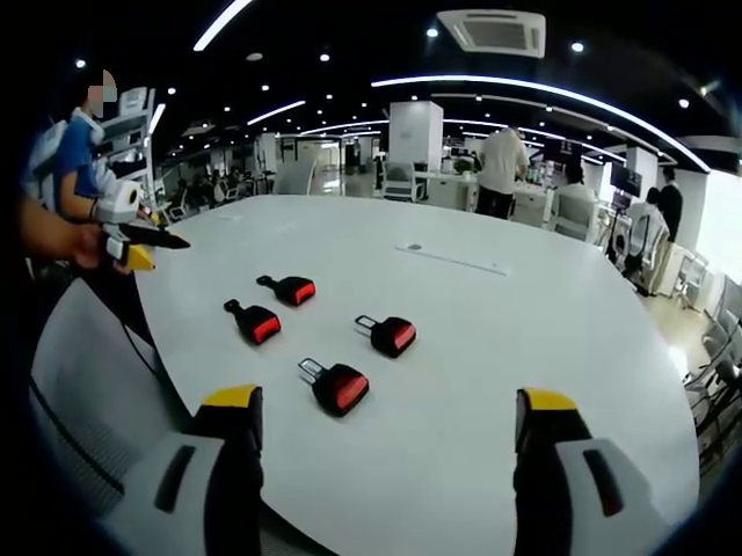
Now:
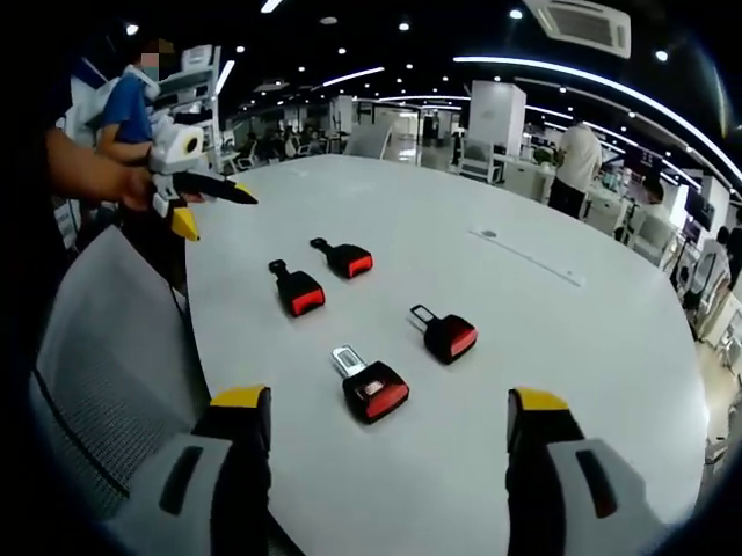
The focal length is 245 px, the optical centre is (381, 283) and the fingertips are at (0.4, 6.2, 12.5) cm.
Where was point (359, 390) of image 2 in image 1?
[327, 389]
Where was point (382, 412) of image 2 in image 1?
[350, 404]
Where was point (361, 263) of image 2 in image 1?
[305, 290]
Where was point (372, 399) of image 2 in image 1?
[340, 394]
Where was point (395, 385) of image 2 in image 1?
[357, 379]
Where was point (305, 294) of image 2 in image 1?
[263, 323]
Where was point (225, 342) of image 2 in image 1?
[200, 376]
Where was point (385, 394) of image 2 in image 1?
[350, 388]
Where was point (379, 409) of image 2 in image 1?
[347, 401]
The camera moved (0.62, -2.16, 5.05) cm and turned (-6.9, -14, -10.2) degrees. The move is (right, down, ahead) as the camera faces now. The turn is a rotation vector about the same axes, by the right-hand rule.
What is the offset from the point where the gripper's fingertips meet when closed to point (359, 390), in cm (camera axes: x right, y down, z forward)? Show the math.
Same point in image 1: (327, 389)
Lens distortion: small
Corrected for the turn = (327, 389) rotated by (6.9, 14, 10.2) degrees = (374, 348)
Parallax in y = 348 − 390 = -42 px
Pixels from centre = 348 − 283 = 65 px
Depth = (focal length × move down − pixels from centre × move ahead) / parallax = (245 × (-2.16) − 65 × 5.05) / (-42) = (-529.2 − 328.25) / (-42) = -857.45 / (-42) = 20.4 cm
Right of the camera ≈ -1.9 cm
Down from the camera ≈ 9.6 cm
Offset = (right, down, depth) − fingertips = (-1.9, 9.6, 20.4) − (0.4, 6.2, 12.5) = (-2.3, 3.4, 7.9) cm
Would the fingertips close on that exact spot? no
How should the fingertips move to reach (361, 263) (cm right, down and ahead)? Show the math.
Same point in image 1: (305, 290)
Lens distortion: small
Corrected for the turn = (305, 290) rotated by (6.9, 14, 10.2) degrees = (369, 253)
Parallax in y = 253 − 263 = -10 px
Pixels from centre = 253 − 283 = -30 px
Depth = (focal length × move down − pixels from centre × move ahead) / parallax = (245 × (-2.16) − (-30) × 5.05) / (-10) = (-529.2 − (-151.5)) / (-10) = -377.7 / (-10) = 37.8 cm
Right of the camera = (x − centre x) × depth / focal length = (361 − 381) × 37.8 / 245 = -3.1 cm
Down from the camera = (y − centre y) × depth / focal length = (263 − 283) × 37.8 / 245 = -3.1 cm
Offset = (right, down, depth) − fingertips = (-3.1, -3.1, 37.8) − (0.4, 6.2, 12.5) = (-3.5, -9.3, 25.3) cm
Would the fingertips close on that exact spot? no
